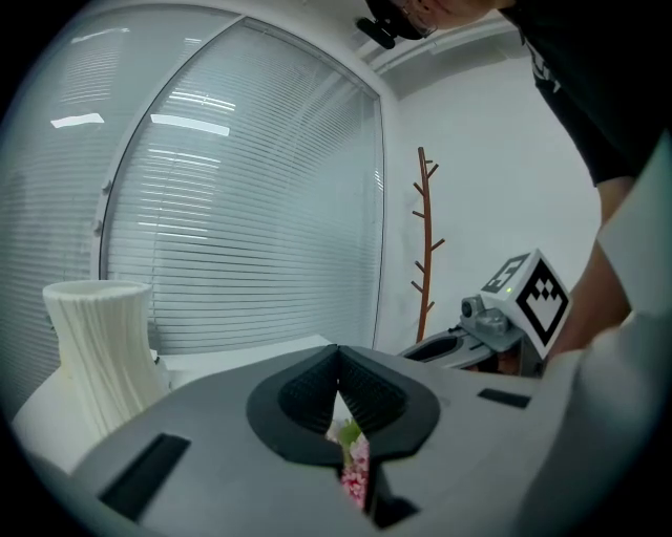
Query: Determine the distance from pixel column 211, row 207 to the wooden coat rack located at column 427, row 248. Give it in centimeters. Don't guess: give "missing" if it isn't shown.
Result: Just about 91.1 cm.
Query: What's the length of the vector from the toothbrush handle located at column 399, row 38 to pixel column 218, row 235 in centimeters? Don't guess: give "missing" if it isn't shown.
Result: missing
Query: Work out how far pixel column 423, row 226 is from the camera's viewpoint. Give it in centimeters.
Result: 91.5 cm, roughly.
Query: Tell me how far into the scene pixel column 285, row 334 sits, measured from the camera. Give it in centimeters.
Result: It's about 54.4 cm away.
